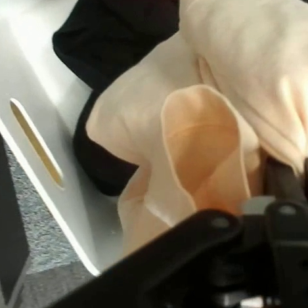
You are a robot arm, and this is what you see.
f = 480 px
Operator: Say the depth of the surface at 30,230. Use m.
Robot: The camera is 1.286 metres from the surface at 30,230.
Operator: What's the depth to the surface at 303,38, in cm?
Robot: Approximately 17.2 centimetres.
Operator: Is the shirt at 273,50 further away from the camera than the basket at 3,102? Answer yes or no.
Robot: no
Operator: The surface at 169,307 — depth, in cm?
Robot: Somewhere near 10.5 centimetres.
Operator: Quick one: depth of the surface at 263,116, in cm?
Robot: About 16.5 centimetres from the camera.
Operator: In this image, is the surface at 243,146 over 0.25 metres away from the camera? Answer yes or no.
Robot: no
